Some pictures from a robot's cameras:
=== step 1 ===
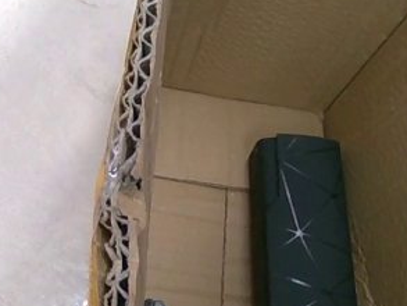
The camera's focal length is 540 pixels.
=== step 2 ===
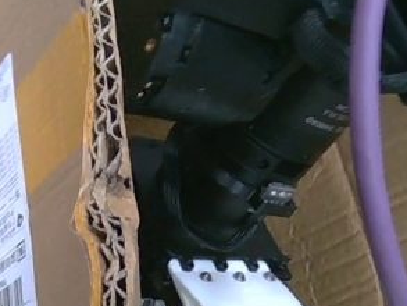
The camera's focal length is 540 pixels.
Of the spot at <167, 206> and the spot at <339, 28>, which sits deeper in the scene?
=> The spot at <167, 206>.
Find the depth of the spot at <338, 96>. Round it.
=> 8 in.
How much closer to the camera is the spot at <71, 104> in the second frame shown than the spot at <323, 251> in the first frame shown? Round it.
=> 6 in.
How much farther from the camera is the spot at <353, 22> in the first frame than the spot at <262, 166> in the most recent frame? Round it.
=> 4 in.
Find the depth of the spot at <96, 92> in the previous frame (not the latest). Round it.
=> 15 in.
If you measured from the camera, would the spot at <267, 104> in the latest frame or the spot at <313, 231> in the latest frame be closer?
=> The spot at <267, 104> in the latest frame.
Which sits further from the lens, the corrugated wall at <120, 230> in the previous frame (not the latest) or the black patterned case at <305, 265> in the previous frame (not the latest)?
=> The black patterned case.
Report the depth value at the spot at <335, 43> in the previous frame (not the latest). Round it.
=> 13 in.
